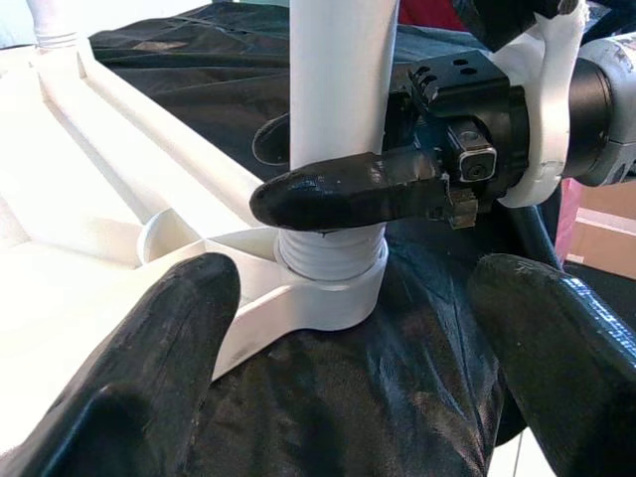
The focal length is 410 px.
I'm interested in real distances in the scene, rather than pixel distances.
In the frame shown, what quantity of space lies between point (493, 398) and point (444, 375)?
0.074 feet

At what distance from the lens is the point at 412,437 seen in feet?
0.531

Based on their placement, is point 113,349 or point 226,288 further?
point 226,288

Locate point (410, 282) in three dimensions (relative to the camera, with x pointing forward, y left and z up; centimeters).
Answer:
(22.6, -4.8, -2.4)

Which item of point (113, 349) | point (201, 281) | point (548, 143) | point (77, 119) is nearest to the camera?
point (113, 349)

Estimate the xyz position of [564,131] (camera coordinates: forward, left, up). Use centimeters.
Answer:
(14.2, -8.5, 3.8)

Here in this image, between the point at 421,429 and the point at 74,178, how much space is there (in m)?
0.265

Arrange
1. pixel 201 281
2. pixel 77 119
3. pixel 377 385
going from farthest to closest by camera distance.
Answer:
1. pixel 77 119
2. pixel 377 385
3. pixel 201 281

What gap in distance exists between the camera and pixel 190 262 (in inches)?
3.51

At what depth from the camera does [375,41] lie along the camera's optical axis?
0.129 meters

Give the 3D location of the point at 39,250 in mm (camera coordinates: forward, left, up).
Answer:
(219, 157, -6)

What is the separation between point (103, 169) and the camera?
0.936ft

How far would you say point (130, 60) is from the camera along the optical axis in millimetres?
474

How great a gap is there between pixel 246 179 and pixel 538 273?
0.179 m

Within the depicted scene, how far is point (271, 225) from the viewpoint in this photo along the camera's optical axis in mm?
154

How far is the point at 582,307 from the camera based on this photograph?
68 mm

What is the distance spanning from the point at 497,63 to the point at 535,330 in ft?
0.384

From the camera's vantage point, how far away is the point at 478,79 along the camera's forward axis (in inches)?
5.62

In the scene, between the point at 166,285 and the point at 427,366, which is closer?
the point at 166,285

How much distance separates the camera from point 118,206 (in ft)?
0.833

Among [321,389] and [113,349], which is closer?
[113,349]

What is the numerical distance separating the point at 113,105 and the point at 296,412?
0.303 meters
